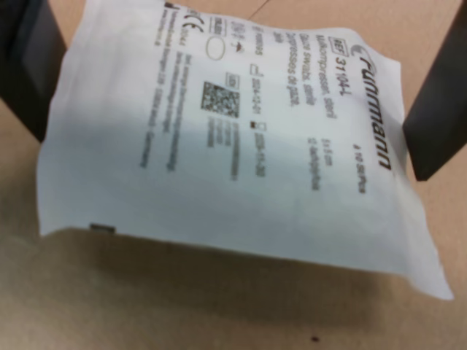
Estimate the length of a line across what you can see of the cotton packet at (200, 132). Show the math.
True size ≈ 7.4 cm
Edge pixels: (50, 108), (403, 165)
Size in pixels = √((403 - 50)² + (165 - 108)²) = 358 px
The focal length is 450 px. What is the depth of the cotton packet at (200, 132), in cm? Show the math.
Distance = focal length · true size / size in pixels = 450 · 7.4 / 358 = 9.3 cm
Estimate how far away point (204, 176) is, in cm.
8.3
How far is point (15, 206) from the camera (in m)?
0.11
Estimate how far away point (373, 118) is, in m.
0.10
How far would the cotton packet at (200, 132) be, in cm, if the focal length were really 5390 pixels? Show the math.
Distance = focal length · true size / size in pixels = 5390 · 7.4 / 358 = 111.4 cm
